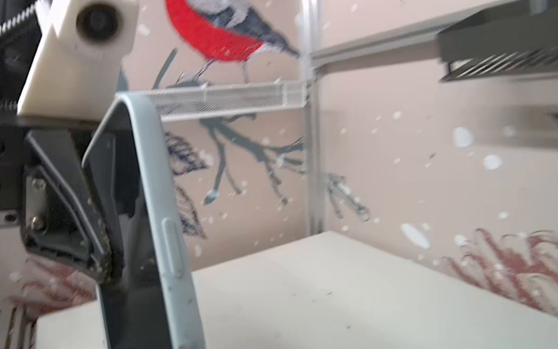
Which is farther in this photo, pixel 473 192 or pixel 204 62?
pixel 204 62

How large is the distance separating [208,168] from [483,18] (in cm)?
54.7

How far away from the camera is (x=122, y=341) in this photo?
0.445 feet

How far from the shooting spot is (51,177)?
0.15m

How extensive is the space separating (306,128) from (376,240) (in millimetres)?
313

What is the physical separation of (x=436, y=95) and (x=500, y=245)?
0.26m

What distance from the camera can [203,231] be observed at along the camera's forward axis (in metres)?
0.83

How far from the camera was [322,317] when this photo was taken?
58.3cm

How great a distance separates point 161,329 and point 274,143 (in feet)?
2.69

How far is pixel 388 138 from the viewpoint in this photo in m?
0.81

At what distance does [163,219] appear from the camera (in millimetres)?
107

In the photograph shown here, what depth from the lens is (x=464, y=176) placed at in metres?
0.69

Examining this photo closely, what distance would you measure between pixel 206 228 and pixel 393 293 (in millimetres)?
417

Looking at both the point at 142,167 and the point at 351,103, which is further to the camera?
the point at 351,103

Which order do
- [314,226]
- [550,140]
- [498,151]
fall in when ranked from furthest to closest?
[314,226], [498,151], [550,140]

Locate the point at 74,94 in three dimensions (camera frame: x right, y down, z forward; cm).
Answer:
(-11.0, -4.1, 17.6)

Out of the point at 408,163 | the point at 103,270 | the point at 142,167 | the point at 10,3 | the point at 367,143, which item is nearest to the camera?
the point at 142,167

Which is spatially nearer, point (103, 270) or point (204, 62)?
point (103, 270)

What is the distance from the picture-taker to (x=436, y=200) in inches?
29.16

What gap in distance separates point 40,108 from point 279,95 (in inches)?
26.40

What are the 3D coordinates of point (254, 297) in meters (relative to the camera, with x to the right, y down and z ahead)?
(-0.049, 0.212, 0.641)

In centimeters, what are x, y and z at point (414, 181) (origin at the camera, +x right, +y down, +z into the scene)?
(26.1, 1.6, 77.4)

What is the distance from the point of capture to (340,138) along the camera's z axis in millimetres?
917
